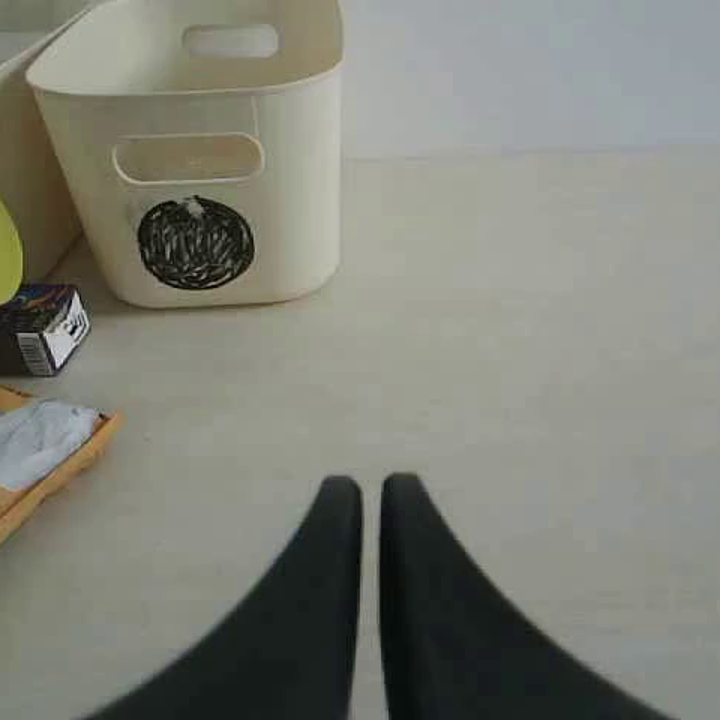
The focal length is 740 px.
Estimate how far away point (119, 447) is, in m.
0.377
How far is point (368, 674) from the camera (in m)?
0.277
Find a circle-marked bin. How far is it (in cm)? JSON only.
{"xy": [192, 111], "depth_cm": 38.6}
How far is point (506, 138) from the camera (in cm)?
66.7
